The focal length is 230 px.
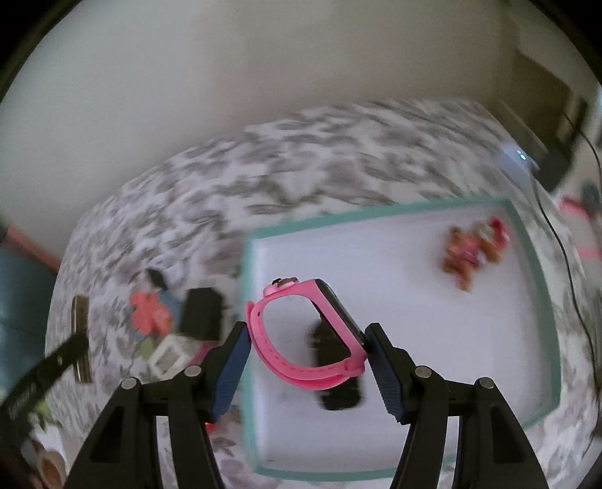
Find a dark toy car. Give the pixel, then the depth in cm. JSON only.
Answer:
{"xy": [342, 397], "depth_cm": 14.8}

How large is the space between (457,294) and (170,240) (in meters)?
0.37

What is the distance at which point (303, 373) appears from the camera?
0.10 m

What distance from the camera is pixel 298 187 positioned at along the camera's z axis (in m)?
0.27

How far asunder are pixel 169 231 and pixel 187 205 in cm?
5.0

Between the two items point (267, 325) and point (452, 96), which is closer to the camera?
point (267, 325)

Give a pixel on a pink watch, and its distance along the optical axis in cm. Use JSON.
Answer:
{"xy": [301, 339], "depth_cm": 20.3}

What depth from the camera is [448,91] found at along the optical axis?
31.8 centimetres

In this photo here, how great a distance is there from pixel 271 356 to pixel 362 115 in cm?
38.1

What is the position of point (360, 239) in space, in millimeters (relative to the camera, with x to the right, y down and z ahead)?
(56, -26, 228)

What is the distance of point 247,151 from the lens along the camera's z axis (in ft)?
1.14

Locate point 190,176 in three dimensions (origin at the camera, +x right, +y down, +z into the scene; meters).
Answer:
(-0.207, -0.160, 0.363)

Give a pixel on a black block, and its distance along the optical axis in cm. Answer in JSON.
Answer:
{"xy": [201, 314], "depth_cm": 21.1}

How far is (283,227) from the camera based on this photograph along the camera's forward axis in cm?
22.6

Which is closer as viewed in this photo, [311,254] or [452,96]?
[311,254]

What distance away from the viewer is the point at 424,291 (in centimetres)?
19.2

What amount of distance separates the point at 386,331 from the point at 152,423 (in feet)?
0.60

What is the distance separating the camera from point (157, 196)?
0.37 metres

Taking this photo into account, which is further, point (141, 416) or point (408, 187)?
point (408, 187)

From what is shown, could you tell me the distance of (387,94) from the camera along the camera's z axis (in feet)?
1.17
